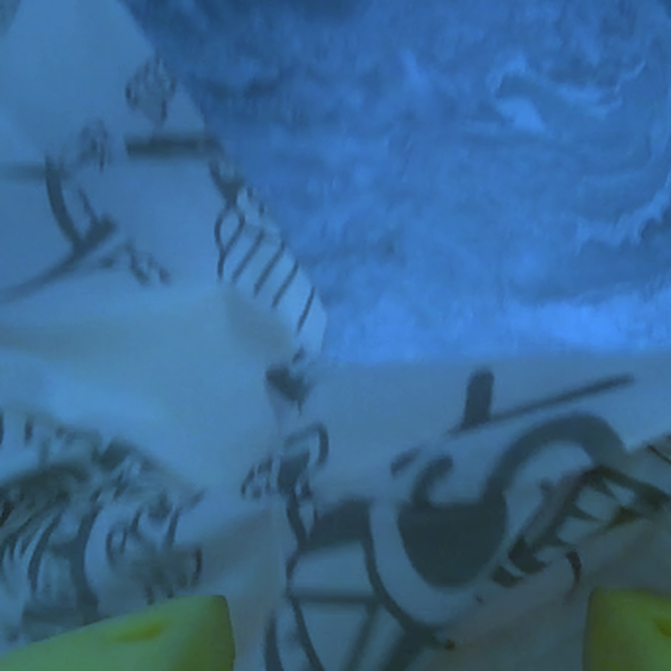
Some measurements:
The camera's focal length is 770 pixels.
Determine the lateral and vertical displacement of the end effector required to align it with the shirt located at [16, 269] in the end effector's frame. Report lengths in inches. 4.1 inches to the left and 0.1 inches up to line up with the shirt located at [16, 269].
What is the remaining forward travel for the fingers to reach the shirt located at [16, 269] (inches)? The shirt located at [16, 269]: 4.9 inches.
